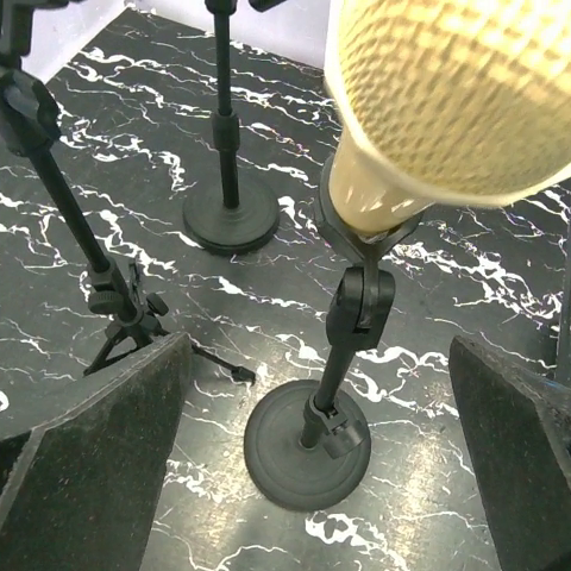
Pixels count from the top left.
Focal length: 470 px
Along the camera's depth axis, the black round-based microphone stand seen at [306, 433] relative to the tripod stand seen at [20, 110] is farther.
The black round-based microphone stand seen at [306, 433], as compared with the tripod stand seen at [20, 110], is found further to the right in the image.
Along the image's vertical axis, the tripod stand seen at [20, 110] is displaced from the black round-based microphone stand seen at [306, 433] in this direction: up.
